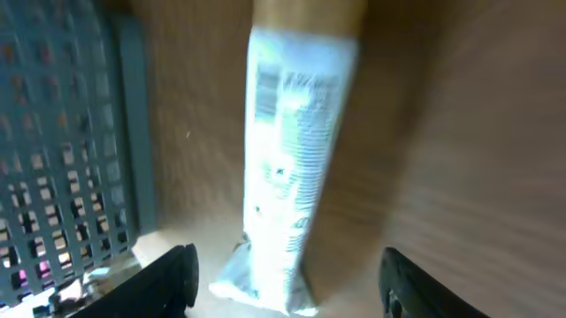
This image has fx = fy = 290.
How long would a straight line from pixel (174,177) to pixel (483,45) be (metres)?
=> Around 0.330 m.
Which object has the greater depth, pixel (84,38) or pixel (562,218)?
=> Pixel (84,38) is the farther one.
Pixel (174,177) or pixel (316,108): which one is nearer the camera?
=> Pixel (316,108) is closer to the camera.
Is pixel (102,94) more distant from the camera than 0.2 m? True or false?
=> true
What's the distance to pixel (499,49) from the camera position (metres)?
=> It's 0.099 m away.
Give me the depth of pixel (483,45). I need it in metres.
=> Looks like 0.102 m.
